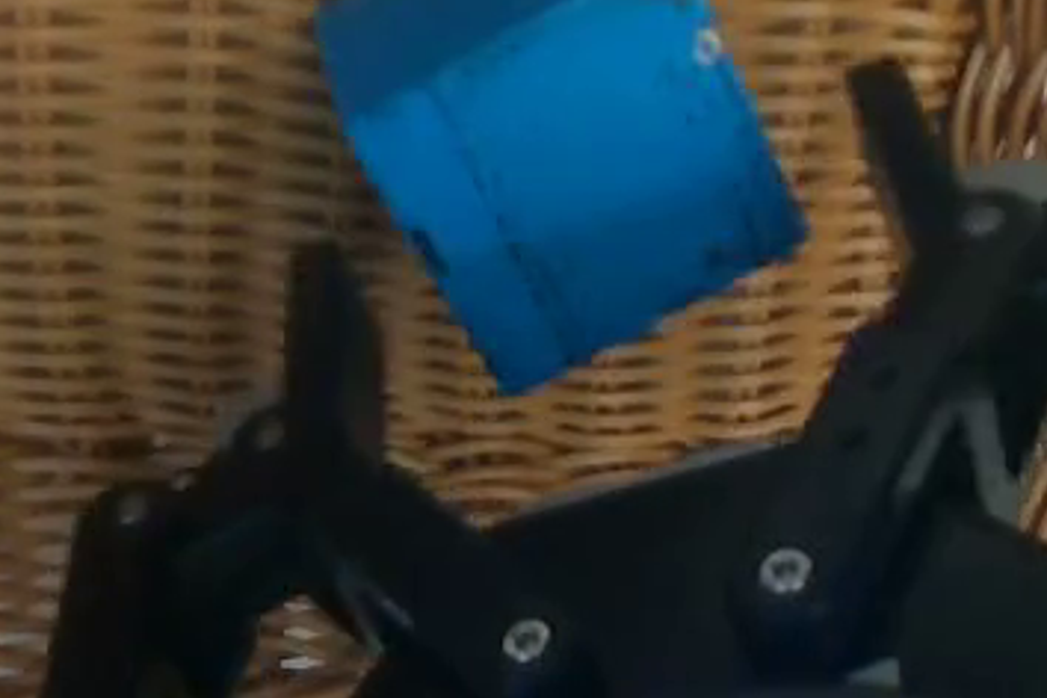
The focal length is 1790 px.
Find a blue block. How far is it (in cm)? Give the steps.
Pixel: (542, 102)
Edge pixels: (395, 216), (714, 36)
Apparent span = sqrt((714 - 395)**2 + (216 - 36)**2) = 366 px
Physical span ~ 4.8 cm
Distance from the camera = focal length * physical span / apparent span = 1790 * 4.8 / 366 = 23.5 cm
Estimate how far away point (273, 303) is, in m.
0.31
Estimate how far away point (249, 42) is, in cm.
28.6
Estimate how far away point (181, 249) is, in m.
0.31
